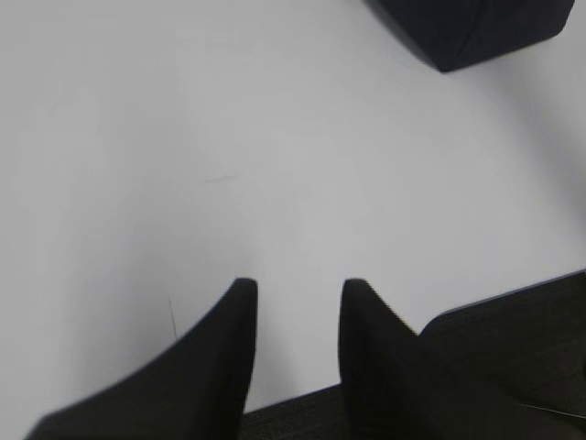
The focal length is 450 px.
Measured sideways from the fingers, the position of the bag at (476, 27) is 15.7 centimeters right.
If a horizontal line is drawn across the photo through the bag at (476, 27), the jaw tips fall below it.
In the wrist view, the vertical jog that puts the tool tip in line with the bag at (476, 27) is 7.4 centimeters up.
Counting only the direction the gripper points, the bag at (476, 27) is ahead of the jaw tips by 32.9 centimeters.
